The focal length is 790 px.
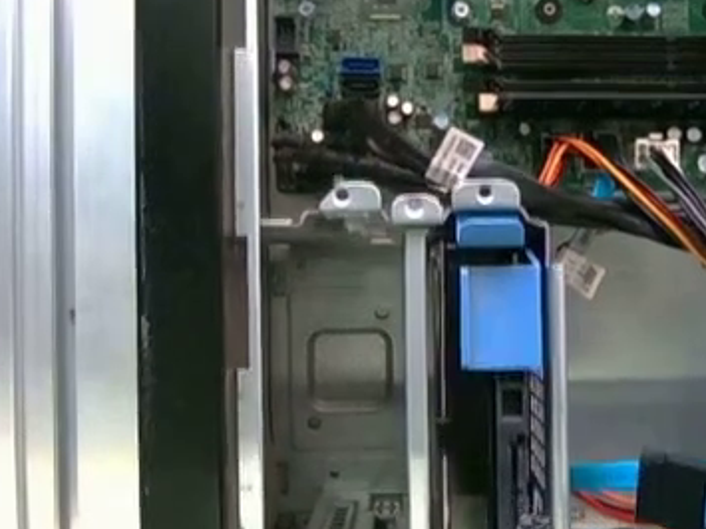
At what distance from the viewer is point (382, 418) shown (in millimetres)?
353

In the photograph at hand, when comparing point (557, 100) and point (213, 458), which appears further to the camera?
point (557, 100)

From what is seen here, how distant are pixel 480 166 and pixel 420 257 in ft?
0.264

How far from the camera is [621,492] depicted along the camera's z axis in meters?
0.242

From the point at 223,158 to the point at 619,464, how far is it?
149 millimetres

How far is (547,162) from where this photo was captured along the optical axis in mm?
300

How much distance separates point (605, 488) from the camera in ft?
0.777

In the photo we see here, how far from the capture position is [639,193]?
0.282 meters

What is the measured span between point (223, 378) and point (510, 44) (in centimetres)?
21.1

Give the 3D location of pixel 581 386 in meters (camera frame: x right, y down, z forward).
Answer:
(0.105, 0.056, 0.351)

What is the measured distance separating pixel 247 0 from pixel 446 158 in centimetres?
9.9

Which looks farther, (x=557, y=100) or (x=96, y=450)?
(x=96, y=450)

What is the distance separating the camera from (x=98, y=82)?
0.368 meters

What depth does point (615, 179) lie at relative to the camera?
0.948ft

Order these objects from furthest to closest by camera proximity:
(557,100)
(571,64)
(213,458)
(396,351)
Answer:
(396,351) > (571,64) > (557,100) > (213,458)

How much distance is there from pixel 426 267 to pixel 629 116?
17.2 cm

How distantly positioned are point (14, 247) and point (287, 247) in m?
0.121

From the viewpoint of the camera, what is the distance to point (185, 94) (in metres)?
0.186

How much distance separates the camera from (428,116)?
33.8cm

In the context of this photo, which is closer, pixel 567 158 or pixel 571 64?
pixel 567 158

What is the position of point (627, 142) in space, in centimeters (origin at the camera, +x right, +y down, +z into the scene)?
(11.8, -5.3, 32.6)

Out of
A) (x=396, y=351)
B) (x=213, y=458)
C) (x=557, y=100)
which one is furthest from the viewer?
(x=396, y=351)

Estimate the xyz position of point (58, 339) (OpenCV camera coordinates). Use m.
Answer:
(-0.129, 0.033, 0.370)
